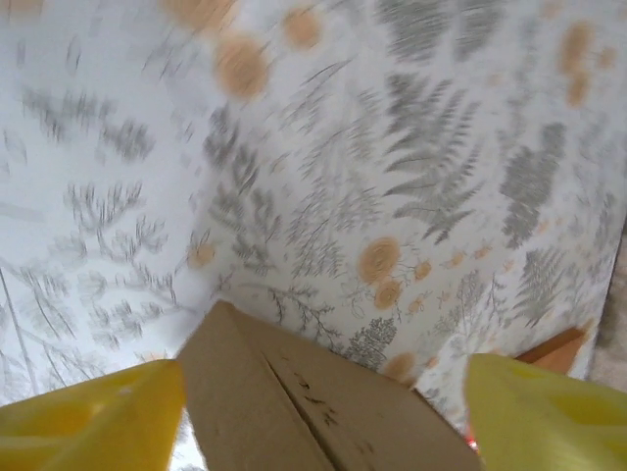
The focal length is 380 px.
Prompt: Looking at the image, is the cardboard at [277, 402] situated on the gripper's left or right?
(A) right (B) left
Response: (B)

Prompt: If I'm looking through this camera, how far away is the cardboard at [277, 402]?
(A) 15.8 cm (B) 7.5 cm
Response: (A)

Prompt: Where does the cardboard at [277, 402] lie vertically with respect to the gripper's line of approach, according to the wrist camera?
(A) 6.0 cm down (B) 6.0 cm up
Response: (A)

